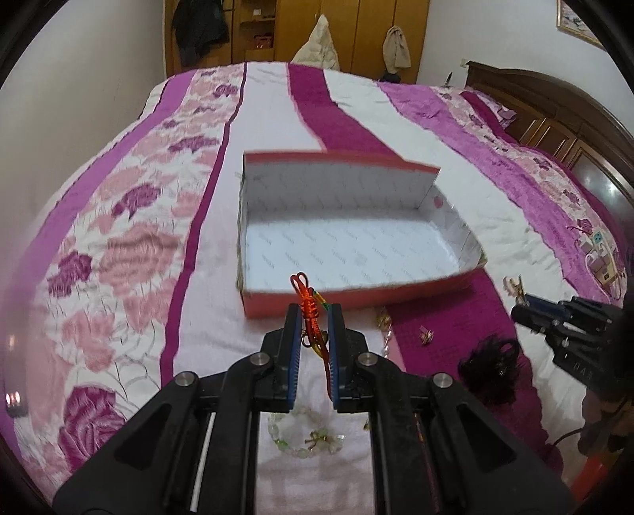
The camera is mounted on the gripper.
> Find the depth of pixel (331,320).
Depth: 10.4 cm.
